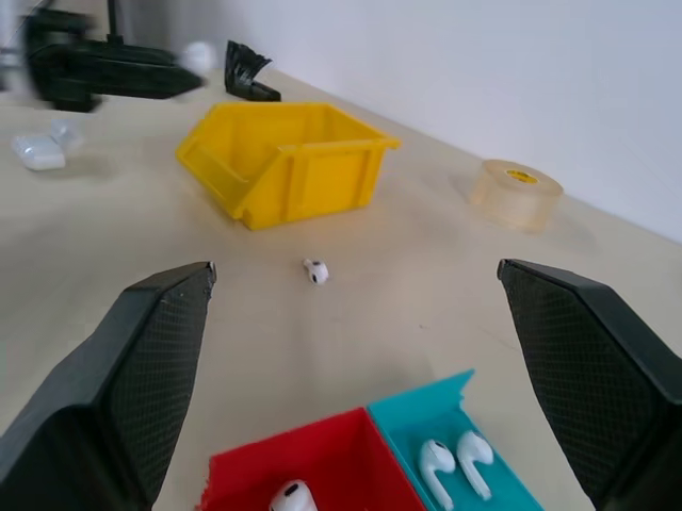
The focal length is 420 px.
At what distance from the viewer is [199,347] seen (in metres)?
0.093

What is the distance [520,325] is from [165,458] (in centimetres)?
7.6

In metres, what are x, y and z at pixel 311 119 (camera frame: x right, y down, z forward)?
(-0.028, -0.162, 0.515)

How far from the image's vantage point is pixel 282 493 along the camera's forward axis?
17.7 centimetres

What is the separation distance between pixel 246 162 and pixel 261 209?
0.388 ft

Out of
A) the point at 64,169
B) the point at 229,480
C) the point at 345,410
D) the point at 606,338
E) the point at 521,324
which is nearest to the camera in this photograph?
the point at 606,338

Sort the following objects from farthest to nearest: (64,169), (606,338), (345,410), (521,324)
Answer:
1. (64,169)
2. (345,410)
3. (521,324)
4. (606,338)

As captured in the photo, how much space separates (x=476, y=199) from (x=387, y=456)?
1.436ft

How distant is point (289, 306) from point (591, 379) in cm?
26.3

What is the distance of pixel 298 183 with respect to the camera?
383mm

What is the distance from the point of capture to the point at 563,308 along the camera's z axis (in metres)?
0.076

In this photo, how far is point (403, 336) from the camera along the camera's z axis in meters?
0.311

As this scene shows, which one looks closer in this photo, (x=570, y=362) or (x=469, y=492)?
(x=570, y=362)

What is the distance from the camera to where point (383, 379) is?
10.70 inches

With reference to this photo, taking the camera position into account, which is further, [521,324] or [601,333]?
[521,324]

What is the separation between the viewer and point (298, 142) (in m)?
0.513

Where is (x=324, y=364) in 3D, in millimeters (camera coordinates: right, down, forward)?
(-7, 73, 275)

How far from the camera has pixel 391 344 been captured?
302mm

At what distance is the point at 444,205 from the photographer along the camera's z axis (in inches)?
21.18

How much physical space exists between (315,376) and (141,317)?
210 mm

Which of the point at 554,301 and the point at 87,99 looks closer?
the point at 554,301

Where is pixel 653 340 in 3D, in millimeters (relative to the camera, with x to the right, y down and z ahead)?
(49, 14, 64)

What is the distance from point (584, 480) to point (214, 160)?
37.8 centimetres
